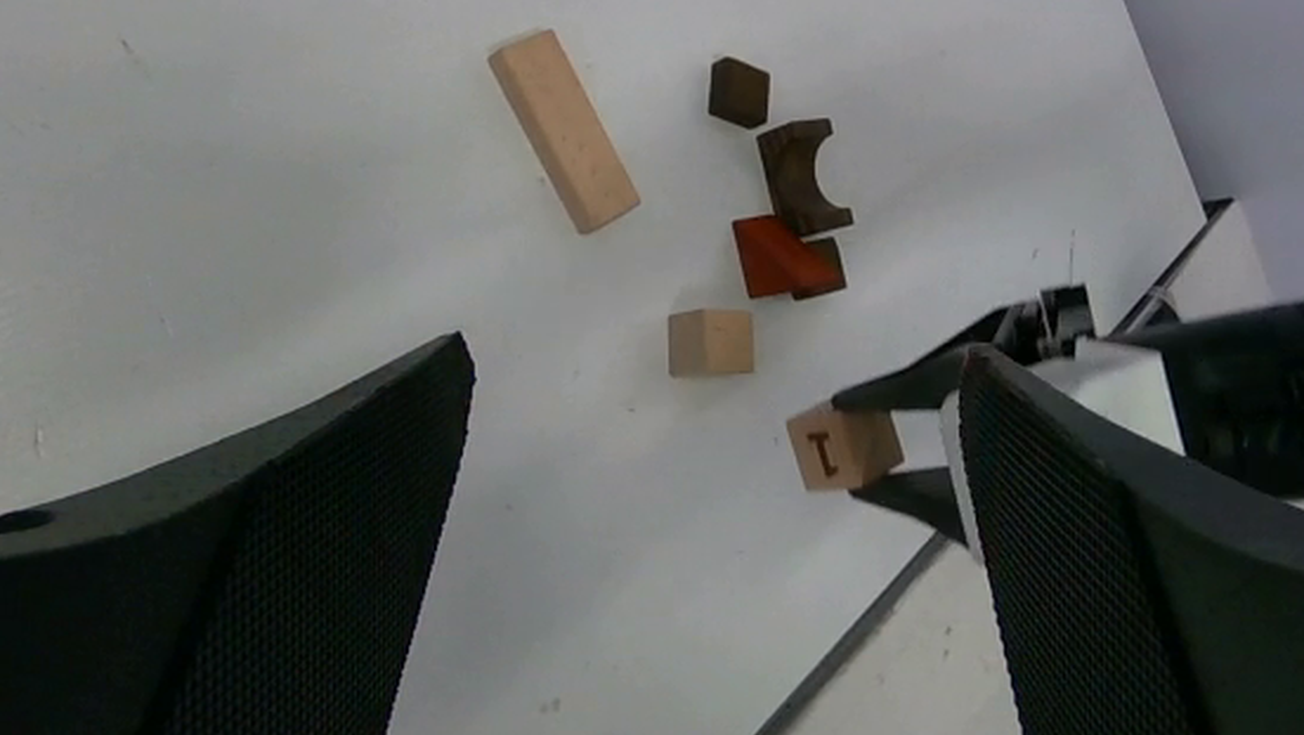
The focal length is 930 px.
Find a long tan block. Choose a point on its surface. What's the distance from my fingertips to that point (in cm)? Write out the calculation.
Where the fingertips would meet: at (708, 354), depth ~ 14.9 cm
Long tan block: at (537, 74), depth ~ 41.0 cm
Ahead = object depth - fingertip depth = 41.0 - 14.9 = 26.1 cm
Right of the fingertips ~ -8.6 cm
Down from the fingertips ~ -9.3 cm
Total distance = sqrt(ahead**2 + right**2 + down**2) = sqrt(26.1**2 + (-8.6)**2 + (-9.3)**2) = 29.0 cm
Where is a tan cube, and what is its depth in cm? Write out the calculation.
Pixel: (709, 339)
Edge pixels: (670, 344), (753, 340)
Size in the image = sqrt((753 - 670)**2 + (344 - 340)**2) = 83 px
Physical size ~ 3.9 cm
Distance = focal length * physical size / size in the image = 930 * 3.9 / 83 = 43.7 cm
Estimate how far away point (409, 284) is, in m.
0.37
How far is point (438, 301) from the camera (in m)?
0.38
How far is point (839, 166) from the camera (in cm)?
54.3
